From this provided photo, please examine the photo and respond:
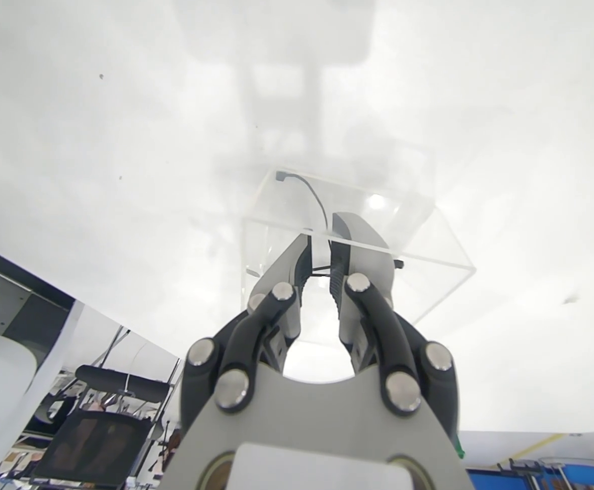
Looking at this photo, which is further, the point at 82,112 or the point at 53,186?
the point at 53,186

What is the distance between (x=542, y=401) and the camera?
287mm

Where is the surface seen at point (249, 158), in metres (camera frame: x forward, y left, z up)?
(0.110, 0.023, 0.043)

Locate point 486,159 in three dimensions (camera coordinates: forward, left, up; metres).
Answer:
(0.091, -0.086, 0.039)

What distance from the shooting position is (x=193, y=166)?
118mm

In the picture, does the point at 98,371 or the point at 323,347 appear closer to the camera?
the point at 323,347

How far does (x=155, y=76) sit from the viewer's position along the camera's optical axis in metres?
0.092

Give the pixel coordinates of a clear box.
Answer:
(411, 229)

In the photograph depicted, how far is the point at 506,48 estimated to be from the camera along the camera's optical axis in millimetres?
65

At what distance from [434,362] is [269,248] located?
0.112 meters

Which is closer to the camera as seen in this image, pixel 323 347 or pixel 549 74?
pixel 549 74

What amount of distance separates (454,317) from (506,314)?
3.7 cm

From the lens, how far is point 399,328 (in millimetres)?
71

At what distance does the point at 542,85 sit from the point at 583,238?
0.324ft

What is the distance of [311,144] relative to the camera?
10.0 cm

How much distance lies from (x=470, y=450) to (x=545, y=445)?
943 mm

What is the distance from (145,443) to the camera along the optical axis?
1.577 meters

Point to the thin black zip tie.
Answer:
[314, 195]

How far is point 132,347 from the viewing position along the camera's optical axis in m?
2.222
